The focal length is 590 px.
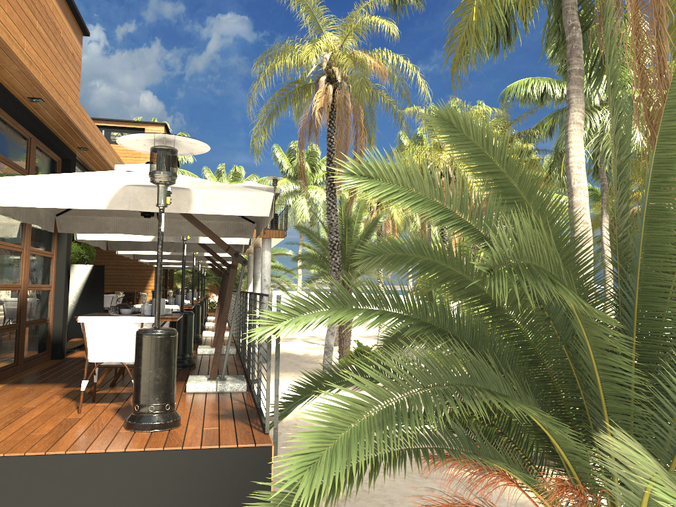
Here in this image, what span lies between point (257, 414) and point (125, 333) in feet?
4.20

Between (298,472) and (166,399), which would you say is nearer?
(298,472)

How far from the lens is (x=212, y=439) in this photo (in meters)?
4.01

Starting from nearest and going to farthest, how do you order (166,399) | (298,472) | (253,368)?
(298,472), (166,399), (253,368)

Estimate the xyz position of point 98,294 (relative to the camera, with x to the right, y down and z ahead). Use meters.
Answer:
(-4.01, 0.88, 9.82)

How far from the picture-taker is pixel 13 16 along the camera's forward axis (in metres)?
4.89

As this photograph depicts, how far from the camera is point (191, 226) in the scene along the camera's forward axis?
7308 mm

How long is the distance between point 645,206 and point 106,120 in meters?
21.1

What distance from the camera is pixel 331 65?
2023 centimetres

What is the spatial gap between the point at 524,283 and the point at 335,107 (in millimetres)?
17153

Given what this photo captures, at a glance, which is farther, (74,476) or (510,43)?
(510,43)

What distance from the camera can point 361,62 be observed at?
58.9 feet

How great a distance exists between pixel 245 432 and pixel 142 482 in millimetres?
778

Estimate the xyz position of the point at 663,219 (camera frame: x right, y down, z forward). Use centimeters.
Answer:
(180, -13, 325)

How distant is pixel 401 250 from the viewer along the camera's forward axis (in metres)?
5.30

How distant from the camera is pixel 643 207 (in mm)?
3451

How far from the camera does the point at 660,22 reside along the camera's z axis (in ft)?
17.6

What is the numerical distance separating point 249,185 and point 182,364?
17.2m

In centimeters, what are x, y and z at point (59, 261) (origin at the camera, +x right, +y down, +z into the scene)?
(-394, 27, 828)

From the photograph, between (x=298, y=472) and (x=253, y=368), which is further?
(x=253, y=368)

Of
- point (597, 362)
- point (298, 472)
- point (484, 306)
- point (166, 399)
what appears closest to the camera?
point (298, 472)

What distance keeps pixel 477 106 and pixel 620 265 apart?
121 feet

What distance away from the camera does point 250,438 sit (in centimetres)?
406
